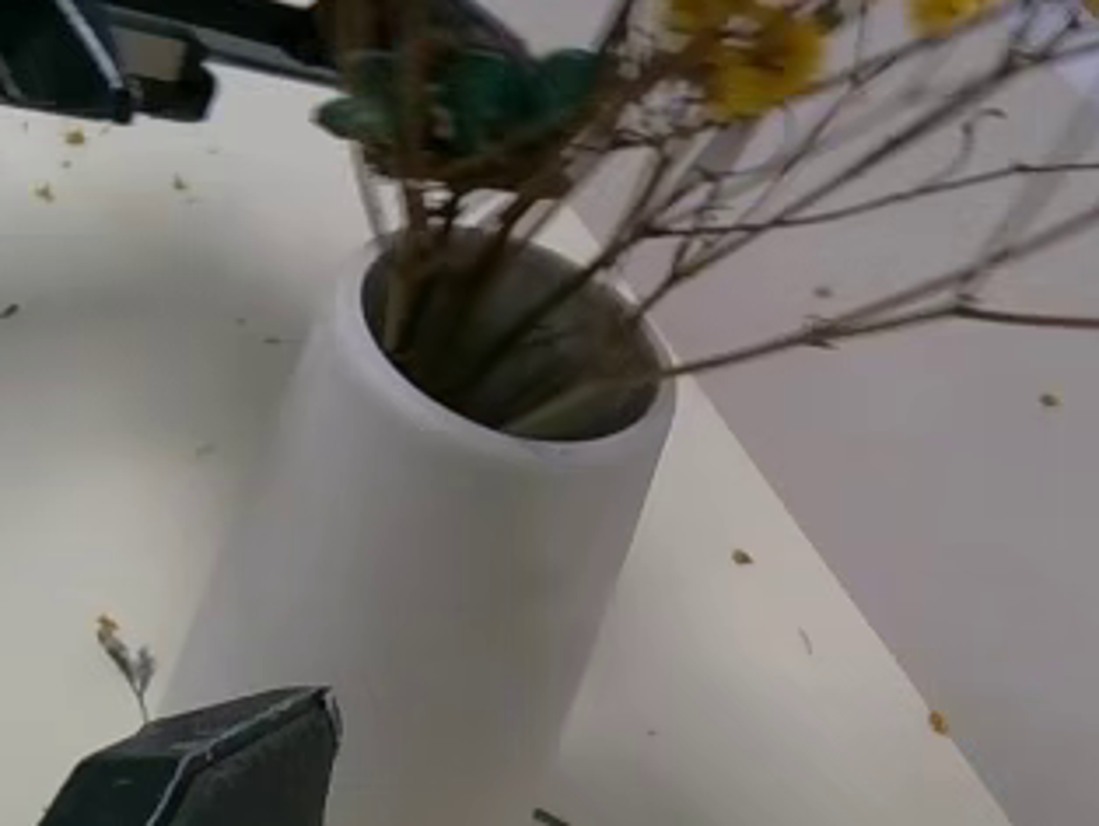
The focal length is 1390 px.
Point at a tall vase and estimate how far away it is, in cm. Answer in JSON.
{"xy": [418, 561], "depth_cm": 21.9}
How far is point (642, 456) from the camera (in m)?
0.230
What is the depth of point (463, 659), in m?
0.235
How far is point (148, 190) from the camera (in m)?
0.424
